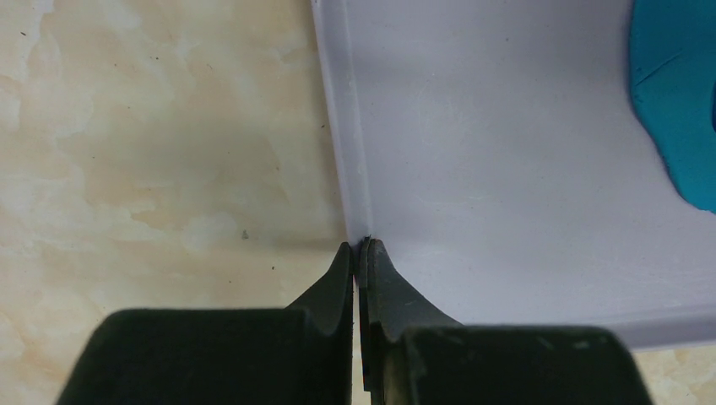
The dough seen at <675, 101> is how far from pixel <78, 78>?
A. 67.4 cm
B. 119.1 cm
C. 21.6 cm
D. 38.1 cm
C

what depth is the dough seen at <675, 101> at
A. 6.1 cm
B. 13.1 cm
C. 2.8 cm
B

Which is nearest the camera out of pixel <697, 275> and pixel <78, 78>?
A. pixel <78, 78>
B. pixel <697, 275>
A

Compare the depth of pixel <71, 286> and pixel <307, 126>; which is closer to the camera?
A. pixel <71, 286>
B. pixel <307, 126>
B

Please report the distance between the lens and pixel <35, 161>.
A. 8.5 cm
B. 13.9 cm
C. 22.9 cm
B

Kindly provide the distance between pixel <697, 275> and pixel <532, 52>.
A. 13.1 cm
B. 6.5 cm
A

